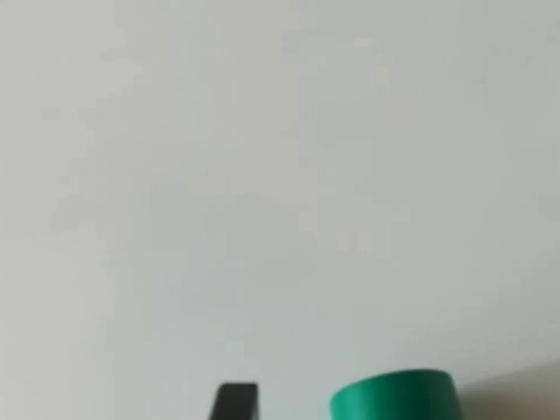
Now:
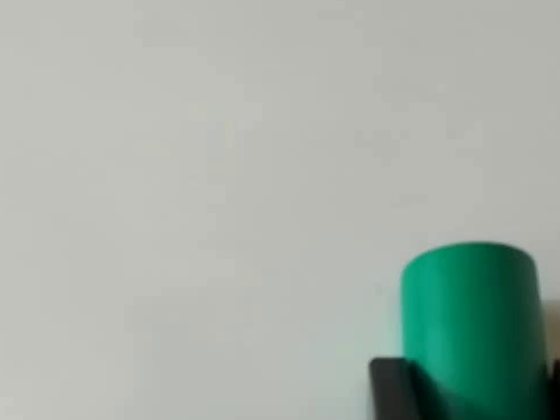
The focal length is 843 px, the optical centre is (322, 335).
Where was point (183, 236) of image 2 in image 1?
[142, 404]
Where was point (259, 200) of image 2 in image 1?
[200, 352]
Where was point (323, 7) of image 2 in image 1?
[215, 147]
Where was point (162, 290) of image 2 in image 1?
out of view
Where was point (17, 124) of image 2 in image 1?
out of view
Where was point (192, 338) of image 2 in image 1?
out of view
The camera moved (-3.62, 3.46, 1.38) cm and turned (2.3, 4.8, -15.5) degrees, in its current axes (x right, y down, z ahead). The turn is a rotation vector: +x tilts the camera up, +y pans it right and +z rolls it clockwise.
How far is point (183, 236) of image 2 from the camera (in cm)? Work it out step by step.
In image 1: (142, 404)
Lens distortion: small
Without the rotation = (142, 404) rotated by (-2.3, -4.8, 15.5) degrees = (50, 378)
Disparity in y = 378 - 236 = 142 px
Pixels from centre = 378 - 335 = 43 px
Depth = (focal length × move down - pixels from centre × move ahead) / disparity = (843 × 3.46 - 43 × 1.38) / 142 = (2916.78 - 59.34) / 142 = 2857.44 / 142 = 20.1 cm
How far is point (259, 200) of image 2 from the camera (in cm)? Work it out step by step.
In image 1: (200, 352)
Lens distortion: small
Without the rotation = (200, 352) rotated by (-2.3, -4.8, 15.5) degrees = (123, 343)
Disparity in y = 343 - 200 = 143 px
Pixels from centre = 343 - 335 = 8 px
Depth = (focal length × move down - pixels from centre × move ahead) / disparity = (843 × 3.46 - 8 × 1.38) / 143 = (2916.78 - 11.04) / 143 = 2905.74 / 143 = 20.3 cm
